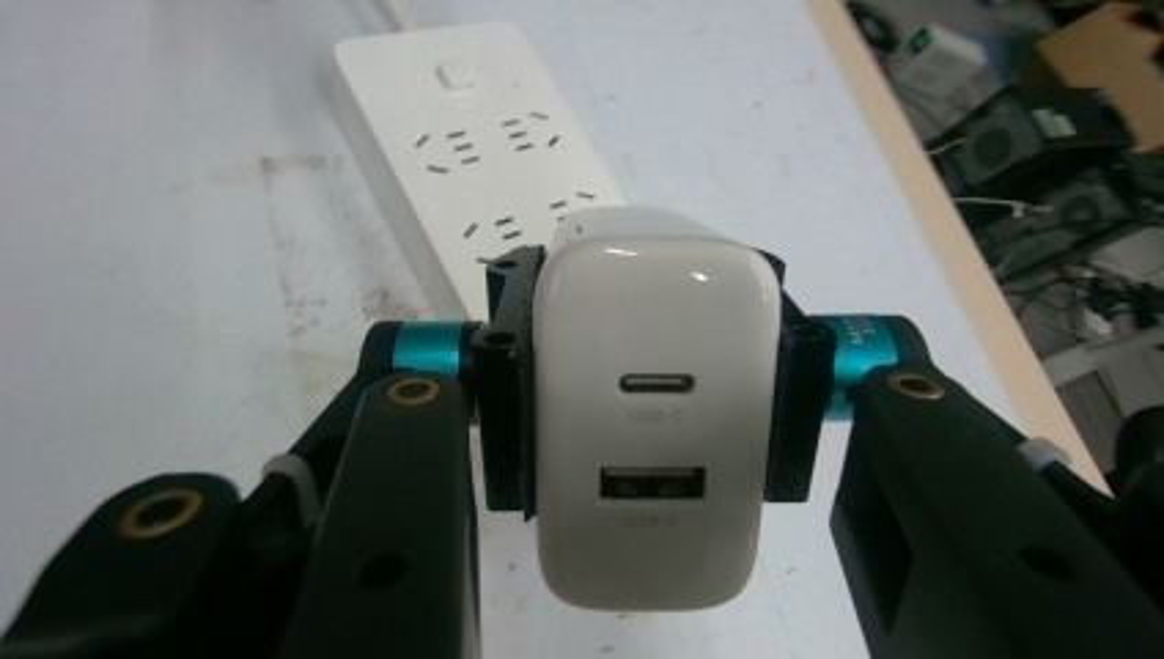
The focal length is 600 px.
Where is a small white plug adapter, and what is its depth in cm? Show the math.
Pixel: (657, 295)
Edge pixels: (536, 409), (770, 409)
Span in the image = 770 − 536 = 234 px
Physical span ≈ 3.3 cm
Depth = focal length × physical span ÷ span in the image = 600 × 3.3 ÷ 234 = 8.5 cm
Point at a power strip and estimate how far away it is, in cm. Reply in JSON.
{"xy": [473, 152], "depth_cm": 23.6}
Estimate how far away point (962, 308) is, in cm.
35.5
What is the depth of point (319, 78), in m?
0.26
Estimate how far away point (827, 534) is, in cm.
26.0
